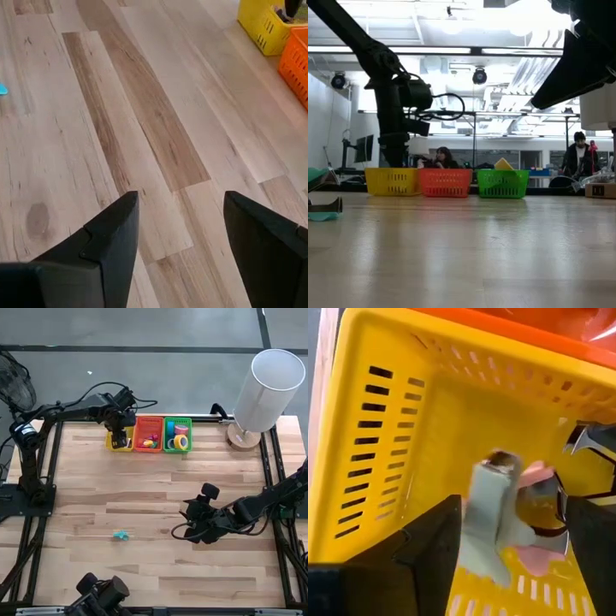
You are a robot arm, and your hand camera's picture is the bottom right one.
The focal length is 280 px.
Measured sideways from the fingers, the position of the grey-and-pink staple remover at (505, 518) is 0.2 inches to the left.
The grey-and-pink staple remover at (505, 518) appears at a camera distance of 4.6 inches.
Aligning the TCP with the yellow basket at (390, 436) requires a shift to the left.
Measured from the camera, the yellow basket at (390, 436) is 4.7 inches away.
